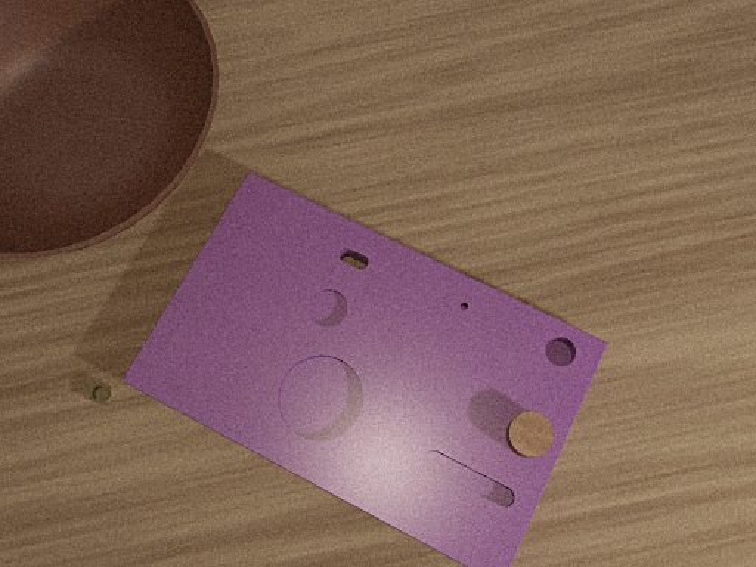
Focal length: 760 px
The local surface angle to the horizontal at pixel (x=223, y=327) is 0°.
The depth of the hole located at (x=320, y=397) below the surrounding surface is 0.4 centimetres.
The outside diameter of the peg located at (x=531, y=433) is 2.1 centimetres.
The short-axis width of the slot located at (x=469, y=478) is 0.9 centimetres.
